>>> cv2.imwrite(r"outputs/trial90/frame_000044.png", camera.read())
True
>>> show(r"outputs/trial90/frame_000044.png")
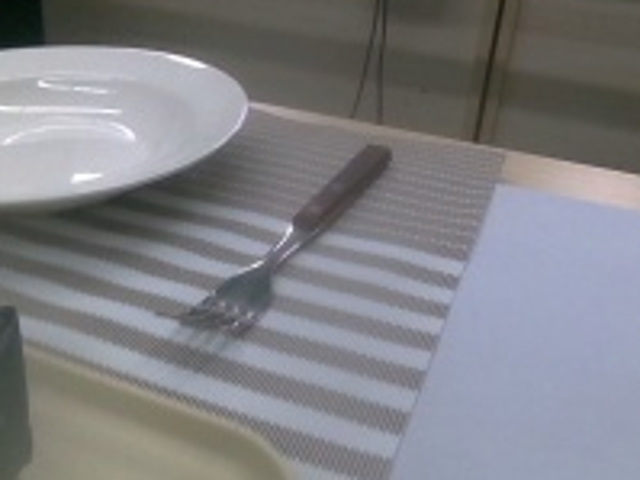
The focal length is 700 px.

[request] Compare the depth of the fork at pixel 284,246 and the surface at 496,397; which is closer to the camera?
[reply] The surface at 496,397.
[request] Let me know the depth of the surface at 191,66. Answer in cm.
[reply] 41.7 cm.
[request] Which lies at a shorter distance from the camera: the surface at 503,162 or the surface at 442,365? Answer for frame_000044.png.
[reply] The surface at 442,365.
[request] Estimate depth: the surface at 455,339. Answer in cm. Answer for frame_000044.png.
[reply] 26.2 cm.
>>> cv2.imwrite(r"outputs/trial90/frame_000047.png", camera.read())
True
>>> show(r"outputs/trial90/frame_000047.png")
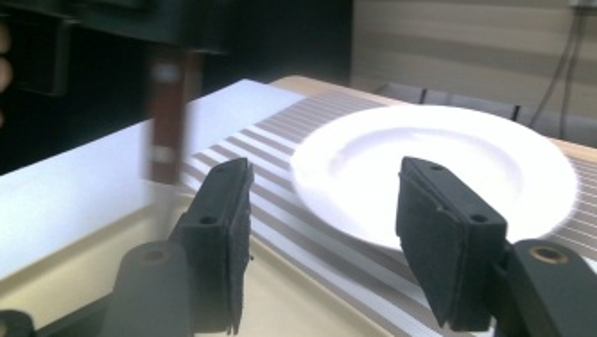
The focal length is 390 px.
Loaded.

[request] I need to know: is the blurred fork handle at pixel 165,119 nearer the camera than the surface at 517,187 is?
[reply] Yes.
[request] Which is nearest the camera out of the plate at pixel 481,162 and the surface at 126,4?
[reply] The surface at 126,4.
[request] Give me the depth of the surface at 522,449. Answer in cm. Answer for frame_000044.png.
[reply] 21.6 cm.
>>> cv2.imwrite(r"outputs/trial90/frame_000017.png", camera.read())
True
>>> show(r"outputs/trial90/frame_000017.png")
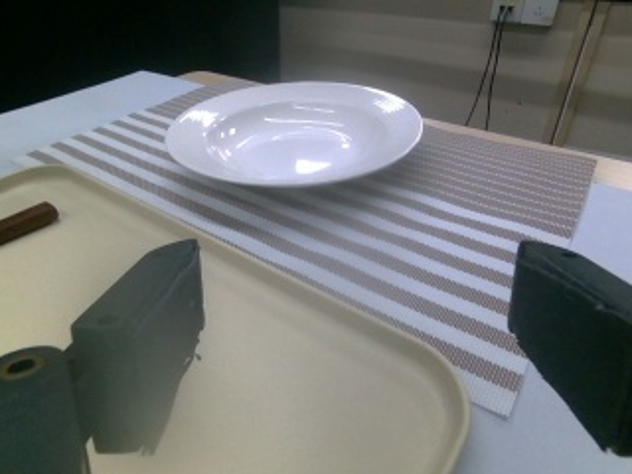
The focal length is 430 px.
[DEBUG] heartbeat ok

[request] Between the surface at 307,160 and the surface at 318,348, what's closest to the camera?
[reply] The surface at 318,348.
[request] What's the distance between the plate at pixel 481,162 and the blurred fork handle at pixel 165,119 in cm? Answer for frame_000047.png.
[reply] 29.3 cm.
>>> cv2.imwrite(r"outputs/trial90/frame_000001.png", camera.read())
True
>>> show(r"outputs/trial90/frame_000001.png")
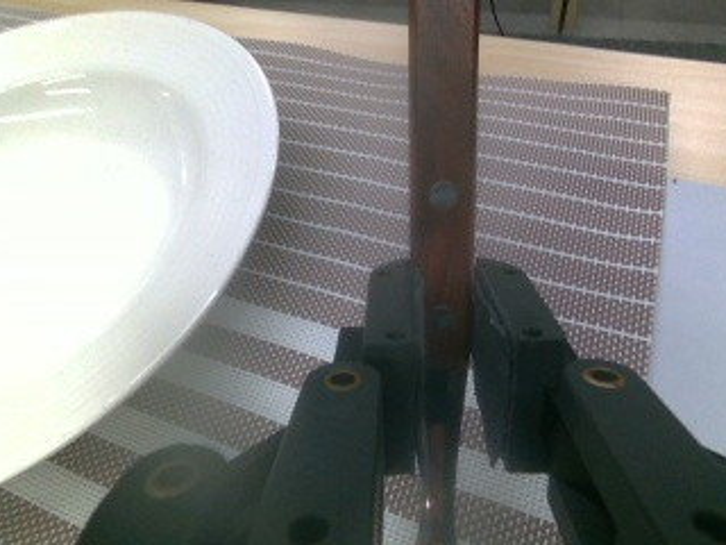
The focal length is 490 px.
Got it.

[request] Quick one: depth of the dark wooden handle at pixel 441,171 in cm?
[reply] 8.5 cm.
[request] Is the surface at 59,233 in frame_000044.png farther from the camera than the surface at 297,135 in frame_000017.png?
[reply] No.
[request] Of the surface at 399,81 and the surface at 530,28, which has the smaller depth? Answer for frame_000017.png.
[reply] The surface at 530,28.
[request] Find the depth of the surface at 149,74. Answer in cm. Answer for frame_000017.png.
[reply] 61.1 cm.
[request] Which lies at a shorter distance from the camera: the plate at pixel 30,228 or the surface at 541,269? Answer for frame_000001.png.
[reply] The surface at 541,269.
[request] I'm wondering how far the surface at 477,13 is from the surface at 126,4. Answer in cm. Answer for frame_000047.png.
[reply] 143.7 cm.
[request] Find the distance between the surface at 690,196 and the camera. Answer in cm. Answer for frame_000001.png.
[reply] 16.7 cm.
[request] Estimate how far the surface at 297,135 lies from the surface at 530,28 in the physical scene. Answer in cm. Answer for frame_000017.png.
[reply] 115.2 cm.
